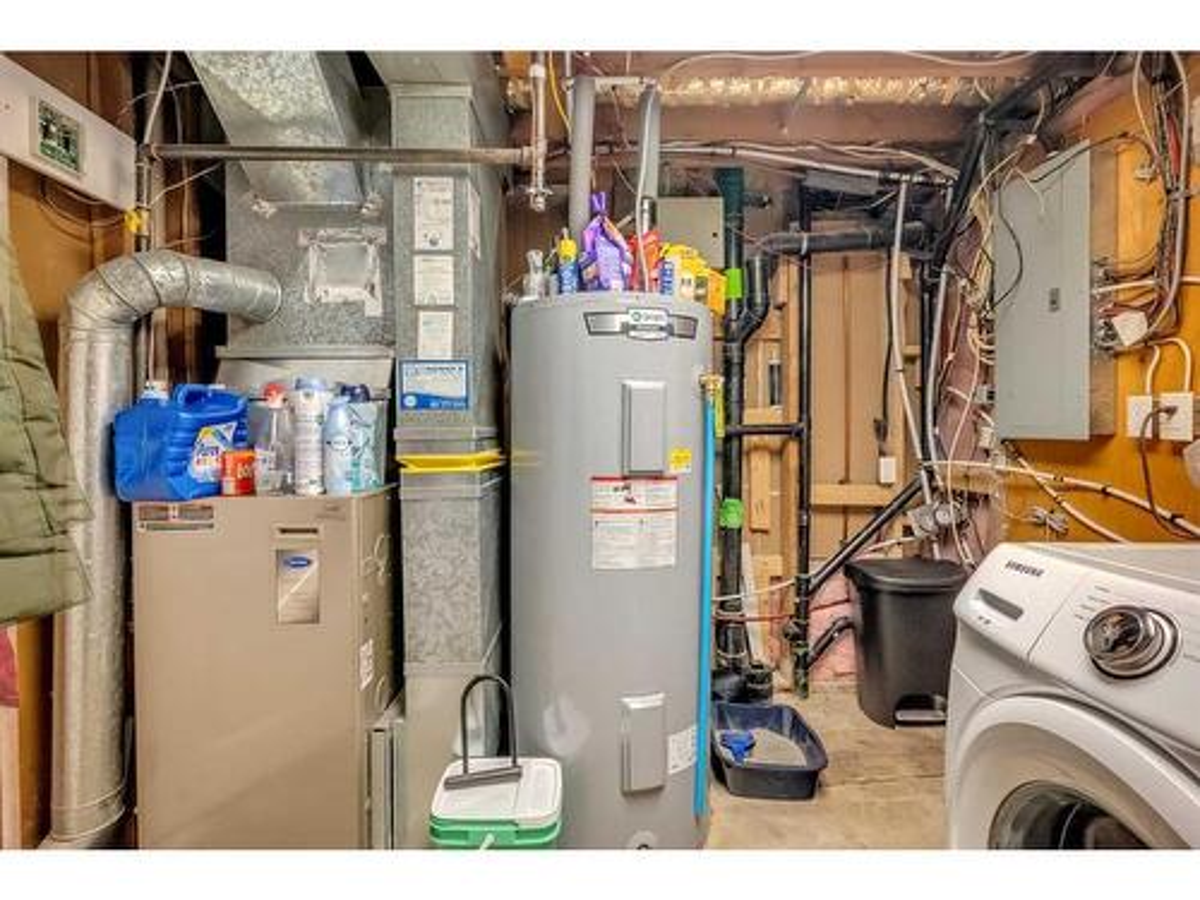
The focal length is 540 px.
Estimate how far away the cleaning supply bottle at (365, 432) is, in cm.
134.1
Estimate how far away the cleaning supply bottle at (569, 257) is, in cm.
133.8
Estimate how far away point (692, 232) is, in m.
2.07
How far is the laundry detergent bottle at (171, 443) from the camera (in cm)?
119.1
